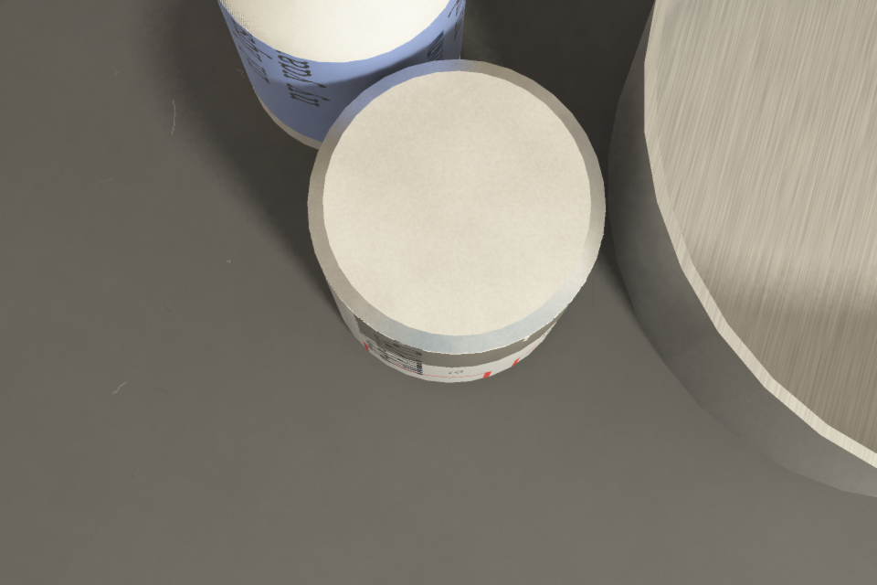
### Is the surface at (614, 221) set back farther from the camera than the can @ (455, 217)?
yep

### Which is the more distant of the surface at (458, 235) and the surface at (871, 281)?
Seen from the camera, of the surface at (458, 235) and the surface at (871, 281) the further one is the surface at (871, 281).

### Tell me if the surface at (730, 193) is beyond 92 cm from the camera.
nope

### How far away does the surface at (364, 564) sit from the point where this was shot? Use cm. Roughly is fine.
The distance from the camera to the surface at (364, 564) is 53 cm.

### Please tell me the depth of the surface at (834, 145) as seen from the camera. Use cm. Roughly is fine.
Looking through the camera, the surface at (834, 145) is about 55 cm away.

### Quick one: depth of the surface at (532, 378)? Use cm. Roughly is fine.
The camera's distance to the surface at (532, 378) comes out to 54 cm.

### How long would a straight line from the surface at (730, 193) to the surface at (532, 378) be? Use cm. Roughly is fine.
The distance from the surface at (730, 193) to the surface at (532, 378) is 8 cm.

